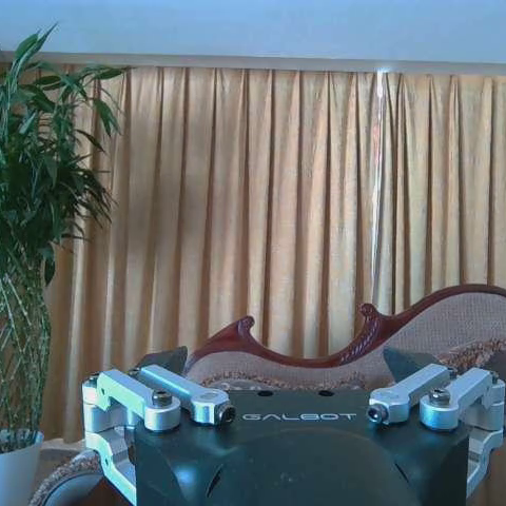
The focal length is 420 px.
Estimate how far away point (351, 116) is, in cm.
251.2
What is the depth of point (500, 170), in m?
2.519
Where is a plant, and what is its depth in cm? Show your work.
Position in the image: (16, 176)
Opposite edges: (24, 40), (24, 446)
Apparent span = 446 − 40 = 406 px
Actual span ≈ 171.0 cm
Distance from the camera = focal length × actual span / apparent span = 420 × 171.0 / 406 = 176.9 cm
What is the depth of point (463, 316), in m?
1.869
